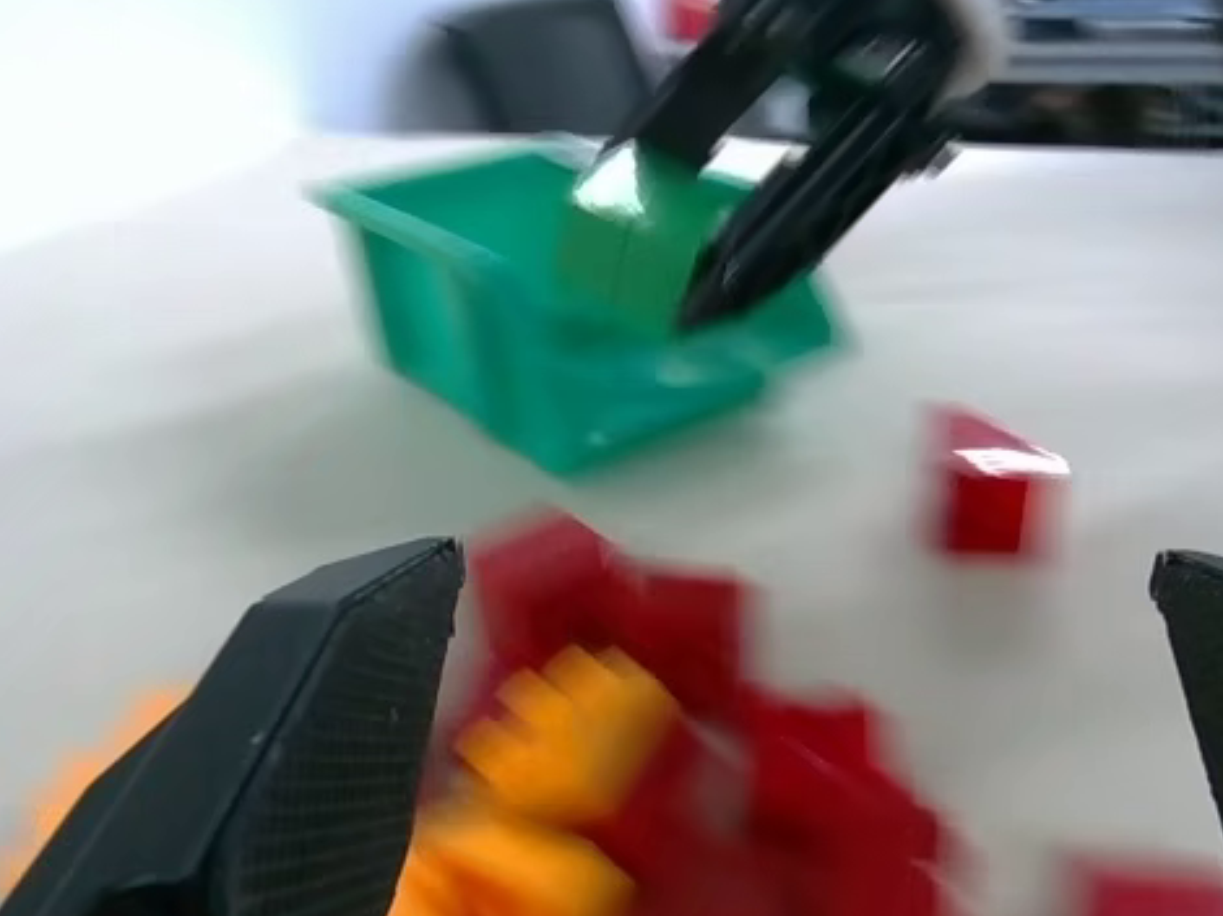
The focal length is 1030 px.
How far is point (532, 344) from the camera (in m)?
0.342
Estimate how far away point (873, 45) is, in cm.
23.9
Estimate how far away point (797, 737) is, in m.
0.206
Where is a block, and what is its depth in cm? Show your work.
Pixel: (995, 485)
Edge pixels: (999, 428), (999, 555)
Size in the image = 555 - 428 = 127 px
True size ~ 4.1 cm
Distance from the camera = focal length * true size / size in the image = 1030 * 4.1 / 127 = 33.3 cm
